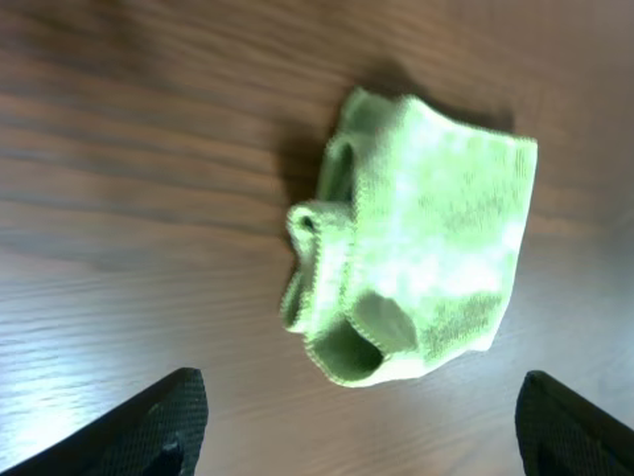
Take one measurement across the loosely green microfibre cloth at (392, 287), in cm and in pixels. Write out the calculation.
Physical size ~ 12.8 cm
Opposite edges: (372, 384), (430, 109)
Size in pixels = sqrt((430 - 372)**2 + (384 - 109)**2) = 281 px
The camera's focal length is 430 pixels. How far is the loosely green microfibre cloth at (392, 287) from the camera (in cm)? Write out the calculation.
Distance = focal length * physical size / size in pixels = 430 * 12.8 / 281 = 19.6 cm
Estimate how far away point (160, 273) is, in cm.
17.7
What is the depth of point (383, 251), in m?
0.190
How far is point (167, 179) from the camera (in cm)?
16.8
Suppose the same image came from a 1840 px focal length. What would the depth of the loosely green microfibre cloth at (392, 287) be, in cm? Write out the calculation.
Distance = focal length * physical size / size in pixels = 1840 * 12.8 / 281 = 83.8 cm
